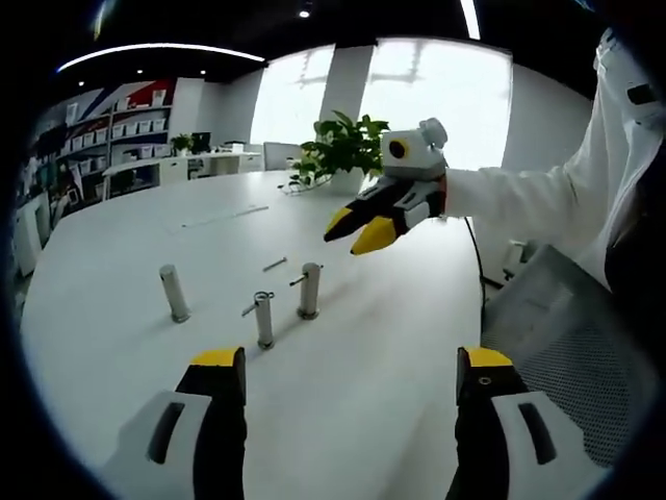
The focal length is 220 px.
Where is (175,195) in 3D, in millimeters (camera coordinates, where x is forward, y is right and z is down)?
(581, -604, -207)

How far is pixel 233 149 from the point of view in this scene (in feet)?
9.94

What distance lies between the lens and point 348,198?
85.5cm

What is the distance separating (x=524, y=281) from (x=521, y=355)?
0.401 feet

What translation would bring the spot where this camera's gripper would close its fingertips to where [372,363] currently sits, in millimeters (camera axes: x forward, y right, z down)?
(92, 23, 54)

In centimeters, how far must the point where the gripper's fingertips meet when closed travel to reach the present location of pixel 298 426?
9.1

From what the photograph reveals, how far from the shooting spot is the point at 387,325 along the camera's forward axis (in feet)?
0.86

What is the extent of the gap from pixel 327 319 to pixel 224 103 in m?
5.83

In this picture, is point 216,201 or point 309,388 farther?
point 216,201

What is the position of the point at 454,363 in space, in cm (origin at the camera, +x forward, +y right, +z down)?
(21.6, 12.8, 12.9)

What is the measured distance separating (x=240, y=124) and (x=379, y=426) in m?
4.99

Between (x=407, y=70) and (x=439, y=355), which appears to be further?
(x=407, y=70)

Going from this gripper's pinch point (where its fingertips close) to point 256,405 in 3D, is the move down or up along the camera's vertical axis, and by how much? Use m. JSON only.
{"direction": "down", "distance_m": 0.067}

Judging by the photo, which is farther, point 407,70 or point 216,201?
point 407,70

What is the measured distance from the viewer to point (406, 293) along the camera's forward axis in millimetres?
335

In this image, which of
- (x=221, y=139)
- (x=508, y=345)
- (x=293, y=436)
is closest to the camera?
(x=293, y=436)

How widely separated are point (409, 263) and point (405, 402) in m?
0.30

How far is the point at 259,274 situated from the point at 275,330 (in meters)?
0.11

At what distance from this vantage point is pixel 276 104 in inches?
120.00

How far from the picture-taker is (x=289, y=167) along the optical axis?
1.61 meters

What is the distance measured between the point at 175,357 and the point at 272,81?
14.720 ft

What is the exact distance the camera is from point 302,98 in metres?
2.77

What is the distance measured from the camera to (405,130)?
0.23 m

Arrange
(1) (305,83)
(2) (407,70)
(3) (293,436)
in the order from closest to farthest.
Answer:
1. (3) (293,436)
2. (2) (407,70)
3. (1) (305,83)

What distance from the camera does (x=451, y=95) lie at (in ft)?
5.80

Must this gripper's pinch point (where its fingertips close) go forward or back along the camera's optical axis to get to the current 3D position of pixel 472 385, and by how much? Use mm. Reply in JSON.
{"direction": "back", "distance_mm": 48}

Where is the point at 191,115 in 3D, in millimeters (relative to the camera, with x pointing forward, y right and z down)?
(3325, -3542, -3180)
